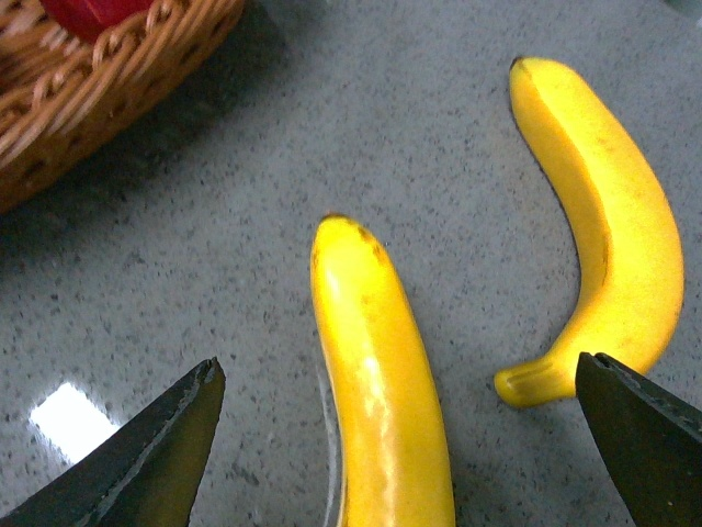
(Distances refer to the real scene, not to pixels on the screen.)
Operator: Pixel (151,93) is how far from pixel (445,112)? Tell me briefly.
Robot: About 0.154 m apart.
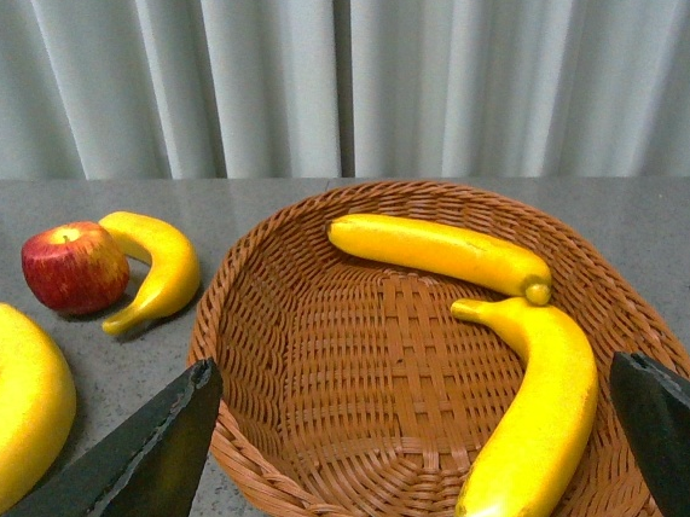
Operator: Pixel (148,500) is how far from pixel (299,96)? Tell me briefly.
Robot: About 0.586 m apart.
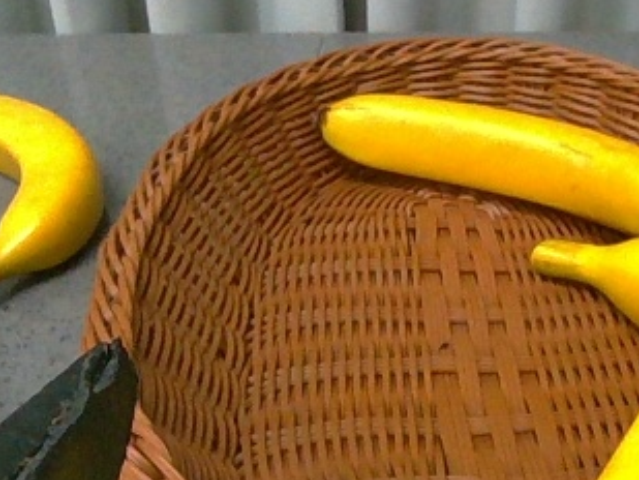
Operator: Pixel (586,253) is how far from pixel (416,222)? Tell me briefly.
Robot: About 0.085 m apart.
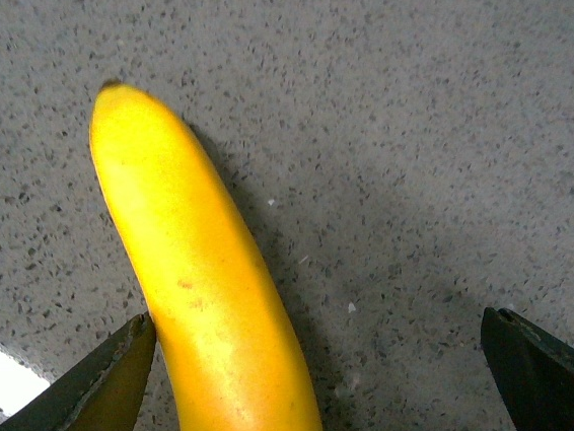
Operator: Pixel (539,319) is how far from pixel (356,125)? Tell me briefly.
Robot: About 0.104 m apart.
